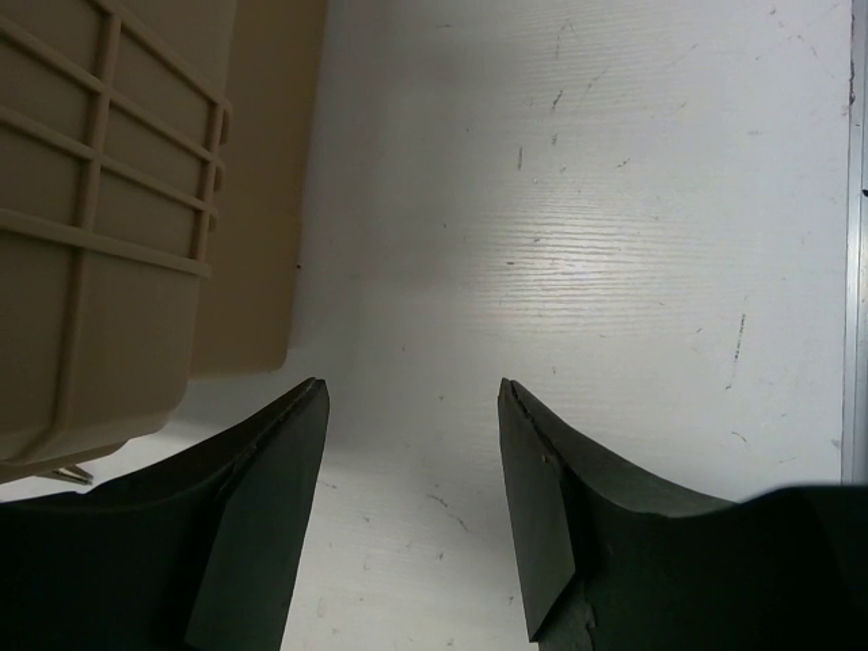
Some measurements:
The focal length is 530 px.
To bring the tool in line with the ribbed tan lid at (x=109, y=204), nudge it left.
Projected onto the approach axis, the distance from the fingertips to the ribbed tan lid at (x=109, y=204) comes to 3 centimetres.
